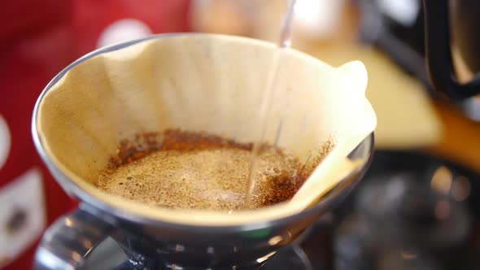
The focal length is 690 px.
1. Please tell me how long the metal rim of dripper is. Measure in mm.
96 millimeters
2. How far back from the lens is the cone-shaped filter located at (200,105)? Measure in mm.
274 millimeters
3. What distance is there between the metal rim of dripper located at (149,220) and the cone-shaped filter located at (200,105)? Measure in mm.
86 millimeters
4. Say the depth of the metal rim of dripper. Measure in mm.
197 millimeters
